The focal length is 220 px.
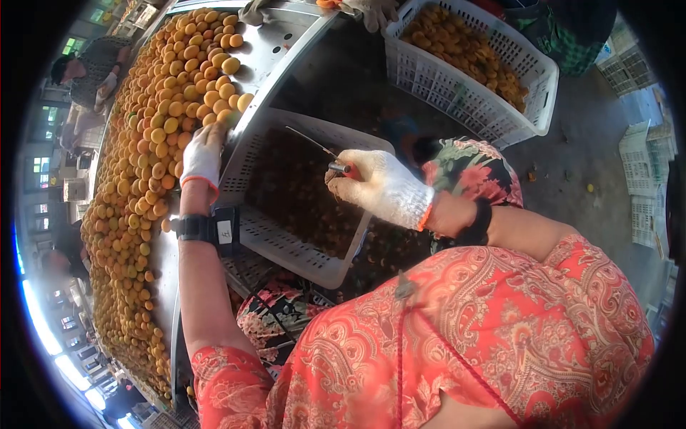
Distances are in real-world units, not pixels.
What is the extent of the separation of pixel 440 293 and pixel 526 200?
75.2 centimetres

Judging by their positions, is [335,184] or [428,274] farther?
[335,184]

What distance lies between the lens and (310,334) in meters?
0.229

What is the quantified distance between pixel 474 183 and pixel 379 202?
137 millimetres

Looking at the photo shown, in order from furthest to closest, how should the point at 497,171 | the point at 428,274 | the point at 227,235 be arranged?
1. the point at 227,235
2. the point at 497,171
3. the point at 428,274

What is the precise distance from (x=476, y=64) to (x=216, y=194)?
816 millimetres

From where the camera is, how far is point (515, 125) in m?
0.449

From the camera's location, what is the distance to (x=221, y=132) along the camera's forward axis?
0.965ft

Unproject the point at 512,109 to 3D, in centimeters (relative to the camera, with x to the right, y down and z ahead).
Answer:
(41.1, -25.7, 39.9)

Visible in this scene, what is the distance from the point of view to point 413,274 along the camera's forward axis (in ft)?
0.741

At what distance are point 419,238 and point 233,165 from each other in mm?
707

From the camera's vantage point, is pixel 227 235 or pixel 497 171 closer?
pixel 497 171

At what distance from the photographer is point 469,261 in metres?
0.186

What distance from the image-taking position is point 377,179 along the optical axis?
9.06 inches

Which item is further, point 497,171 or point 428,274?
point 497,171

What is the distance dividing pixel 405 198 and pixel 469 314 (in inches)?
5.14

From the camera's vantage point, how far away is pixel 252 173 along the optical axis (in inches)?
32.04

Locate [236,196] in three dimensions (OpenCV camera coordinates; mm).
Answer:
(-451, -57, 783)

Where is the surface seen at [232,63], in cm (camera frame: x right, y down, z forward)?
(-25.6, -32.0, 34.1)

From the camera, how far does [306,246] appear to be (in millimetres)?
662

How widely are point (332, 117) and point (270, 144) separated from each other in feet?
0.825

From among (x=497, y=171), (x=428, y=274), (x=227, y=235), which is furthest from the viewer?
(x=227, y=235)

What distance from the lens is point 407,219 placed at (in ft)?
0.750
